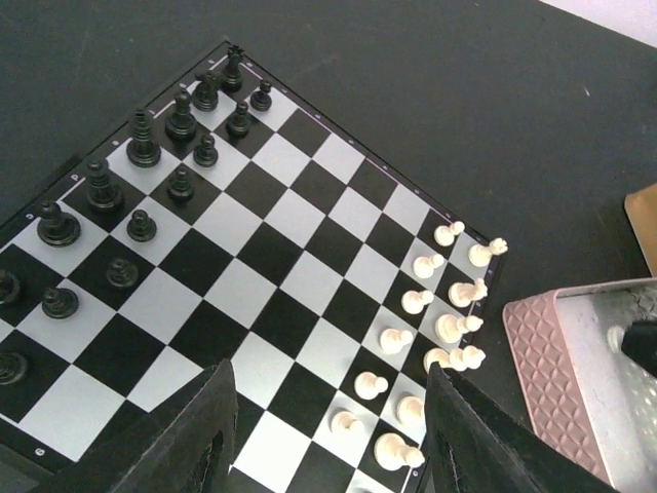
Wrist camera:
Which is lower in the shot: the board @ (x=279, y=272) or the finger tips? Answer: the finger tips
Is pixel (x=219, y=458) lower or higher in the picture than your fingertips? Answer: lower
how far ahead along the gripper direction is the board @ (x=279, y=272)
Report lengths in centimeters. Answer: 14.9
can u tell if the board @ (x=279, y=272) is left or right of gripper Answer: left
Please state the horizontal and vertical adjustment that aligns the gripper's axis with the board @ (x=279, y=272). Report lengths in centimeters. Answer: 3.4 to the left / 5.1 down
